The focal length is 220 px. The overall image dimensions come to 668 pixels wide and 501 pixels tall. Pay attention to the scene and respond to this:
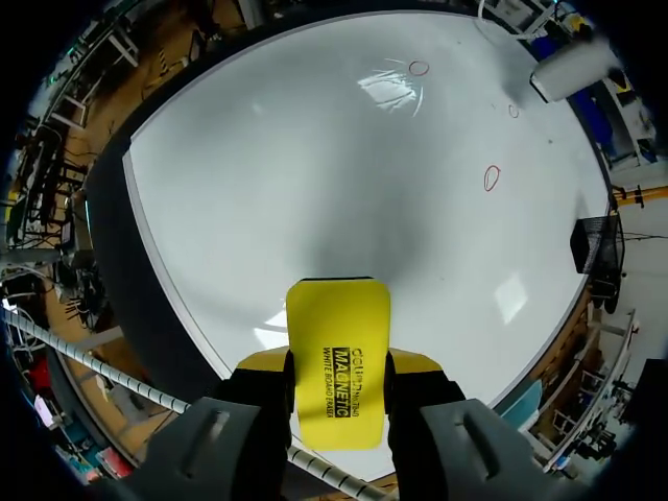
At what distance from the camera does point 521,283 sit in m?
0.193

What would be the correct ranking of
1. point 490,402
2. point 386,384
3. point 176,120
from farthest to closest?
point 490,402 → point 176,120 → point 386,384

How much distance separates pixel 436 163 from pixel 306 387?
210 millimetres

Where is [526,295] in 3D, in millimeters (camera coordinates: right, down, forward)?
(229, 49, 194)

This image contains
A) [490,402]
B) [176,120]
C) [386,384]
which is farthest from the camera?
[490,402]

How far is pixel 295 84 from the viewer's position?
0.177 meters

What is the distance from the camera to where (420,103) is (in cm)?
18.4

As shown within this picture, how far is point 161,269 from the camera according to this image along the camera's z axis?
0.172m

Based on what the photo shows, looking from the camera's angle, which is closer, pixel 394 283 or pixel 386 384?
pixel 386 384

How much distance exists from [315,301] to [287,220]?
10.4 centimetres

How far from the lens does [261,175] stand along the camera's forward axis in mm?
177

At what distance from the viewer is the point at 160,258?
0.172 meters

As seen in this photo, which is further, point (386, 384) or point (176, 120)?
point (176, 120)

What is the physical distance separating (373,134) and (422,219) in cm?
9.2

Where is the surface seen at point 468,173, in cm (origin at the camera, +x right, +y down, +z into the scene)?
(13.2, -8.4, 18.7)

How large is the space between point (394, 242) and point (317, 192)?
0.077 meters

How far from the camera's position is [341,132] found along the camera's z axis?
180 mm

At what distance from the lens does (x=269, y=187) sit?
7.00 inches

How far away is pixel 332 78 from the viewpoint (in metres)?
0.179

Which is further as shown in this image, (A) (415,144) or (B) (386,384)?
(A) (415,144)

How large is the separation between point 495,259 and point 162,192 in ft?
1.182

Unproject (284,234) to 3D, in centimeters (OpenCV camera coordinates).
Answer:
(-4.6, -1.8, 17.9)

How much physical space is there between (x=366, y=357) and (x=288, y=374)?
3.5 cm
